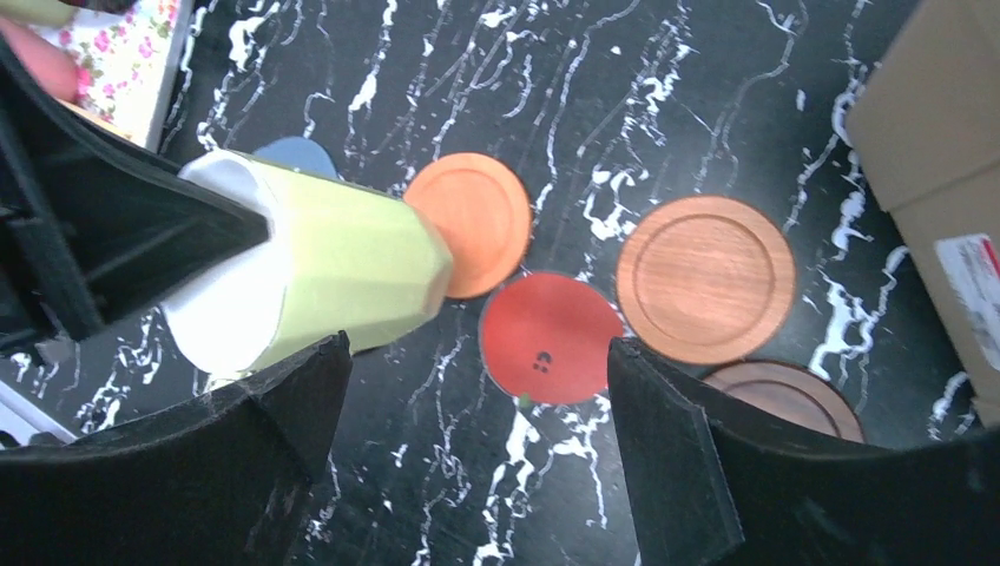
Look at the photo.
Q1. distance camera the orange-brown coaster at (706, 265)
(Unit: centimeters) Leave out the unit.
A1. 26.9

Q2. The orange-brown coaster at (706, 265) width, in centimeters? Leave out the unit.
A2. 8.8

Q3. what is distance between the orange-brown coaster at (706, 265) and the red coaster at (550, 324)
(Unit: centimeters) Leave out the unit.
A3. 9.2

